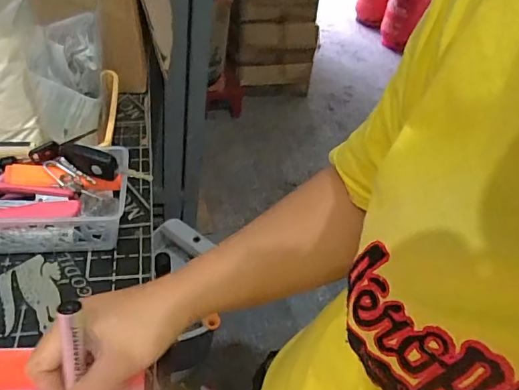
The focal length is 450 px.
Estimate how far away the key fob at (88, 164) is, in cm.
48.0
